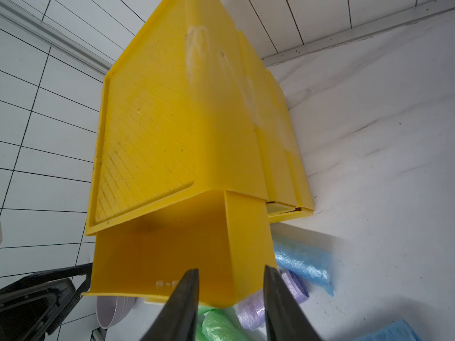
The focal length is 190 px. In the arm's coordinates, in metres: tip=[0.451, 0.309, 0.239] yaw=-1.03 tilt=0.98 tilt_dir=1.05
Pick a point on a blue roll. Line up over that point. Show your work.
Blue roll: pixel (308, 261)
Going straight down, the gripper lands at: (245, 276)
Offset right in the picture ≈ -0.013 m, ignoring height (the point only appears right of the landing spot because of the viewpoint)
Offset up in the picture ≈ -0.002 m
Picture right, in the arm's axes = (cos(yaw), sin(yaw)) = (cos(-1.03), sin(-1.03)) = (0.515, -0.857)
Picture up, in the arm's axes = (-sin(yaw), cos(yaw)) = (0.857, 0.515)
Move = offset right * picture right + offset up * picture up = -0.013 * (0.515, -0.857) + (-0.002) * (0.857, 0.515) = (-0.008, 0.010) m
Goal = tip + move = (0.451, 0.309) + (-0.008, 0.010) = (0.443, 0.319) m
Distance to move = sqrt((-0.008)^2 + 0.010^2) = 0.013 m
Lined up before the move (within 0.02 m)? 0.013 < 0.02, so yes
